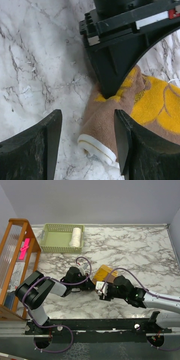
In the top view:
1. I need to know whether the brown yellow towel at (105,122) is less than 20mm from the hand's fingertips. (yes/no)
no
